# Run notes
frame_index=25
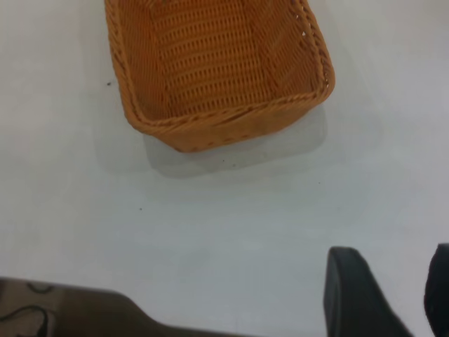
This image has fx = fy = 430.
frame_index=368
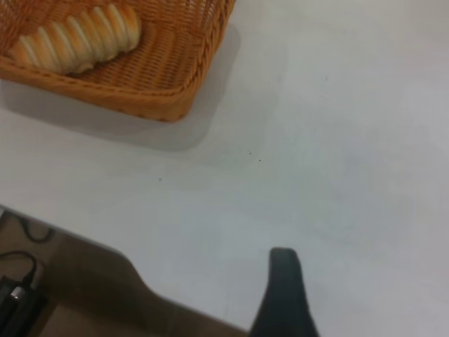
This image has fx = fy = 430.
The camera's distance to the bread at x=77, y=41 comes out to 46.3 centimetres.
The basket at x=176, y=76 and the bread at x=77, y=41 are 11.3 centimetres apart.
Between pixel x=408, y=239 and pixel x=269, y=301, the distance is 39.1 centimetres.
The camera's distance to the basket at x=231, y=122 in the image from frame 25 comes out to 38.0 centimetres.
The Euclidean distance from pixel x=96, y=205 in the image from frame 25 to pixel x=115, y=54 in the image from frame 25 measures 16.0 centimetres.
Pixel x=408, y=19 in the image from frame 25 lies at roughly 54.0 centimetres from the camera.
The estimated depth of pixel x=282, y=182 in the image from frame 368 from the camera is 46.2 centimetres.
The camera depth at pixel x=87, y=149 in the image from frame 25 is 48.8 centimetres.
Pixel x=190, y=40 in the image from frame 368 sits 52.8 centimetres from the camera.
